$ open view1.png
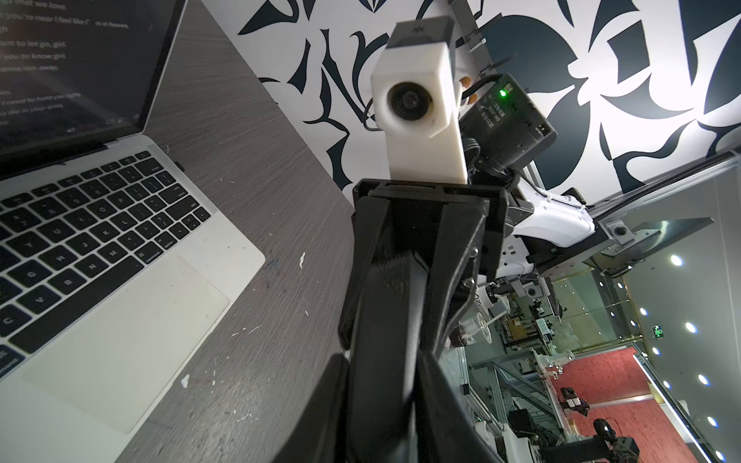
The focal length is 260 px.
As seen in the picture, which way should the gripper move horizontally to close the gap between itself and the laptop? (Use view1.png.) Left
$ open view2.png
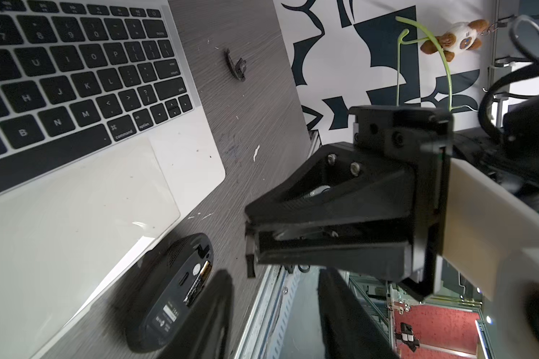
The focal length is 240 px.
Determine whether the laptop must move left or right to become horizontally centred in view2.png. Right
